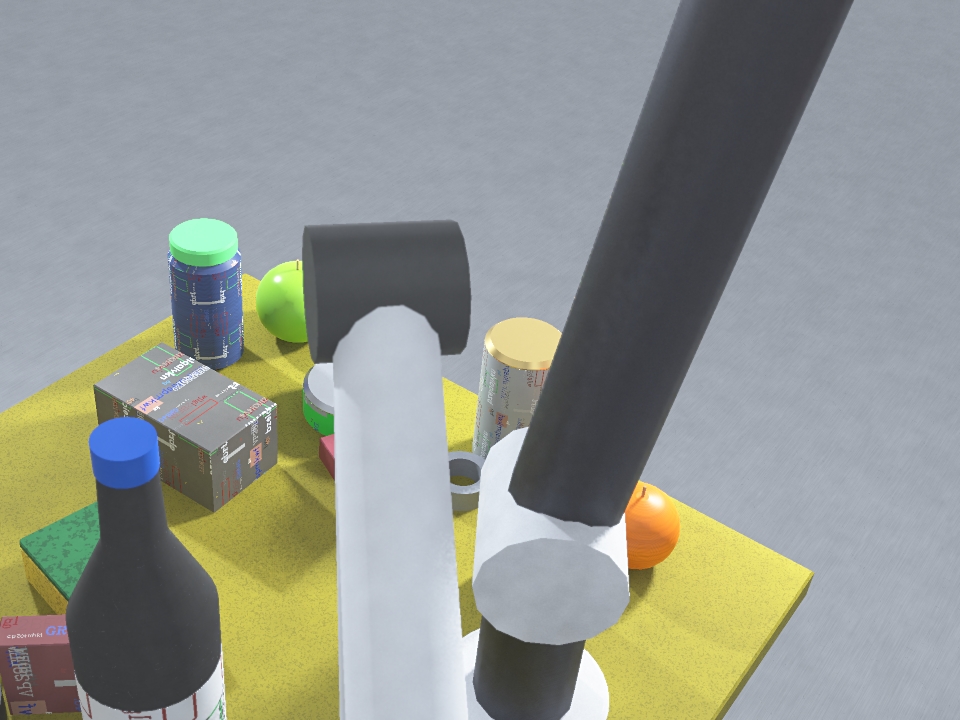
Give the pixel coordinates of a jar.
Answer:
(206, 292)

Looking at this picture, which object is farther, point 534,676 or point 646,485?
point 646,485

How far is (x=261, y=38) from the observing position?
3.346 metres

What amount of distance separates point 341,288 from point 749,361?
198.6cm

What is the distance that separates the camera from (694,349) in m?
0.592

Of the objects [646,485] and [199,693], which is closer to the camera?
[199,693]

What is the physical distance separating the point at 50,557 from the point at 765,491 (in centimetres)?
146.4

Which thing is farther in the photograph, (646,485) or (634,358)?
(646,485)

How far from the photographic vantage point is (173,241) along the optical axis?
994 millimetres

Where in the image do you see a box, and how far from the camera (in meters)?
(194, 423), 0.913 meters

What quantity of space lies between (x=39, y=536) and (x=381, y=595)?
1.670ft

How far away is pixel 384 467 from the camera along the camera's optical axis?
433 millimetres

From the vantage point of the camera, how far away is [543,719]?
2.477ft

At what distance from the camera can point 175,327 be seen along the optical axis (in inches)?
41.09

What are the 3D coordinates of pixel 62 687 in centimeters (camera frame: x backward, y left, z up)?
(-76.1, 26.4, -20.7)

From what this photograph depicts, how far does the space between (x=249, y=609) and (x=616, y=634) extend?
0.264 meters

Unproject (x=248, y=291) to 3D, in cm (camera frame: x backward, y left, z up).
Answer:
(-116.5, 22.4, 6.6)

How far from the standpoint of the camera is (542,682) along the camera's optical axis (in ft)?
2.393

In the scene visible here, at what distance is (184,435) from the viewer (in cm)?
90.1
